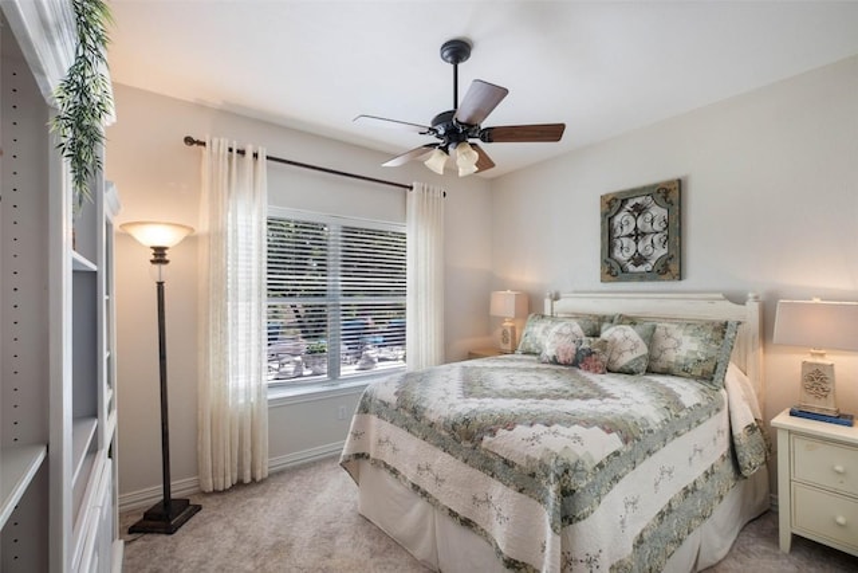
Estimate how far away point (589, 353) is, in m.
2.691
